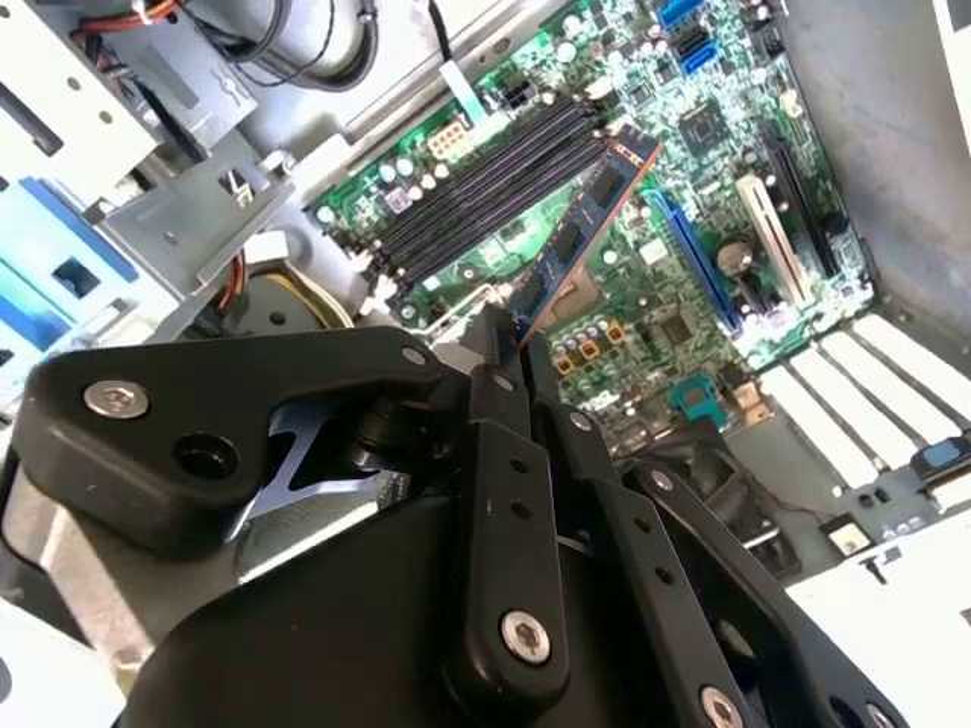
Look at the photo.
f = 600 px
Which way sideways should the small square chip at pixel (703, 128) move so that it sits halfway across the photo horizontally? Left
Would the small square chip be too wide to fit between fingers spread 0.49 in apart? Yes or no? Yes
Horizontally speaking, does the green motherboard at pixel (653, 352) need to move left or right to be in the middle of the image? Left
